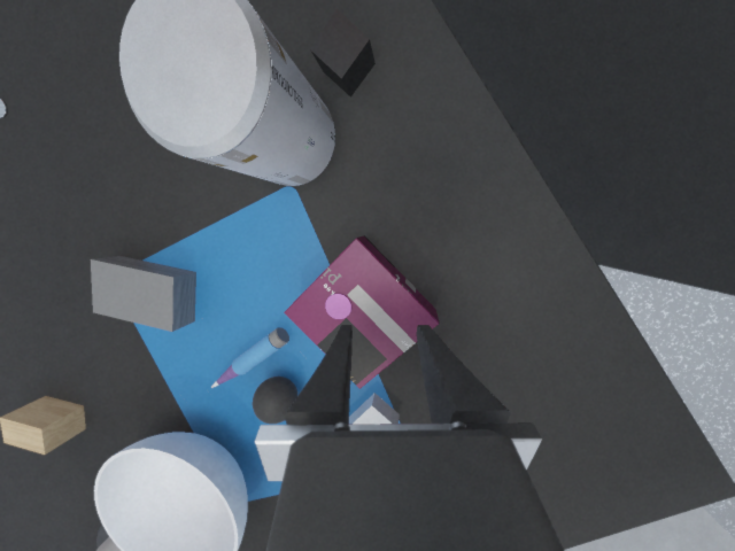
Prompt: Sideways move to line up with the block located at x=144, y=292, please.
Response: 21 cm left

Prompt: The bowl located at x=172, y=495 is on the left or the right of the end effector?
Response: left

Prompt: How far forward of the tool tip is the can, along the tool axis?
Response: ~3 cm

